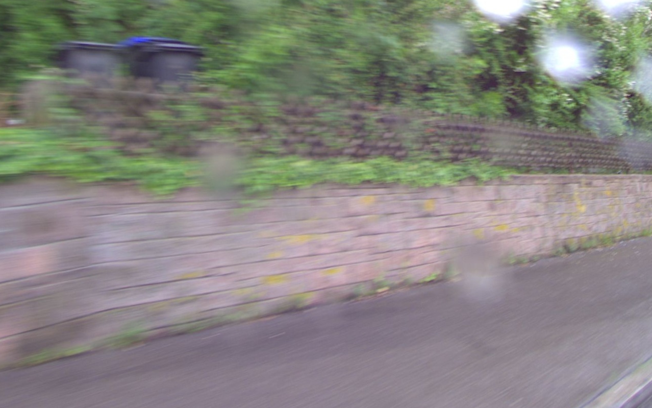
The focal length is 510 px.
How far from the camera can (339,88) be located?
5.19 metres

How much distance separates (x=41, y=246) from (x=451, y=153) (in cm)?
424

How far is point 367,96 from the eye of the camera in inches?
239

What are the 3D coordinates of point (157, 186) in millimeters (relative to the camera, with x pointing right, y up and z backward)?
(-1220, 125, -3776)

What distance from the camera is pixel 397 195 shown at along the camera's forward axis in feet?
17.3

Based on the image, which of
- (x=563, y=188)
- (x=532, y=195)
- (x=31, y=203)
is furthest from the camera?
(x=563, y=188)

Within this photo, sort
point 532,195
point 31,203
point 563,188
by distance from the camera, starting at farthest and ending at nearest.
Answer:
point 563,188
point 532,195
point 31,203

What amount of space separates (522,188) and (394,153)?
237cm

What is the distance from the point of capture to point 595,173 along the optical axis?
8.33 m

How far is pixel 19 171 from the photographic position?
10.7 feet

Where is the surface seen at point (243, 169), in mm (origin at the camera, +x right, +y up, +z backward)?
(-672, 272, -4181)

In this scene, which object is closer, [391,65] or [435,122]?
[435,122]

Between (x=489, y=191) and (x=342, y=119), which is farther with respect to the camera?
(x=489, y=191)

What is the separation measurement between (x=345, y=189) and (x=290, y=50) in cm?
137

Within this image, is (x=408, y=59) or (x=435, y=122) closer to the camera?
(x=435, y=122)

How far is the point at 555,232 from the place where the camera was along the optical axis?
7.36 m

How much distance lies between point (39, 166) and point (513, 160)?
697 cm

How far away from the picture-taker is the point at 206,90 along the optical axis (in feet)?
13.9

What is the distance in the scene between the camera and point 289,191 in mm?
4484

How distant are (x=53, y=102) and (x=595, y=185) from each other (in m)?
8.01

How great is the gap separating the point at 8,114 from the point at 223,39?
1768 millimetres

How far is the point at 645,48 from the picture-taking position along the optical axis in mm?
10670

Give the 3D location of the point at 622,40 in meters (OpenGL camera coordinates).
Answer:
(5.99, 3.17, -9.71)
